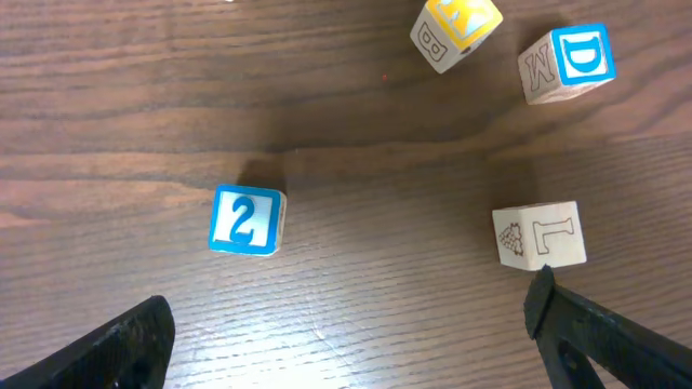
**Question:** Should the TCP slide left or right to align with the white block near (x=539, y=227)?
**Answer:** Right, no doubt.

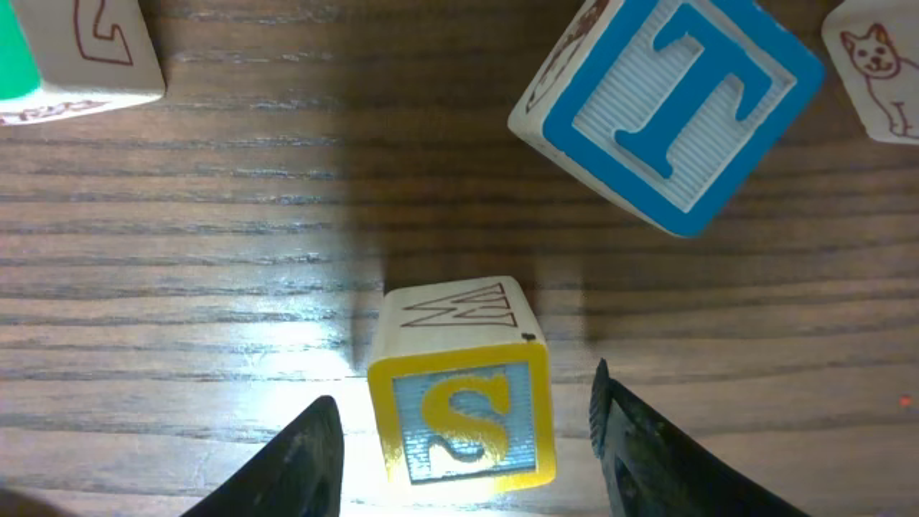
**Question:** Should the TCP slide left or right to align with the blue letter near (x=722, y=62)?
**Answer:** Right, no doubt.

